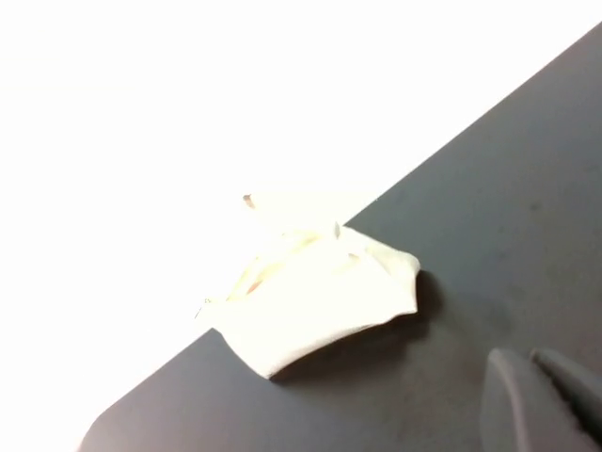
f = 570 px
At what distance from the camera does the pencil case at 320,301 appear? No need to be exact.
about 0.49 meters

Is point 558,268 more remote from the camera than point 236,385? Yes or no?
no

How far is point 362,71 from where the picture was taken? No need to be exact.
about 0.58 meters

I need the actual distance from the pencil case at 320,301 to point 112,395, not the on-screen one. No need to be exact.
about 0.52 meters

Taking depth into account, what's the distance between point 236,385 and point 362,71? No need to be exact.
about 0.35 meters

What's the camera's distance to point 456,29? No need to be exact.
about 0.56 meters

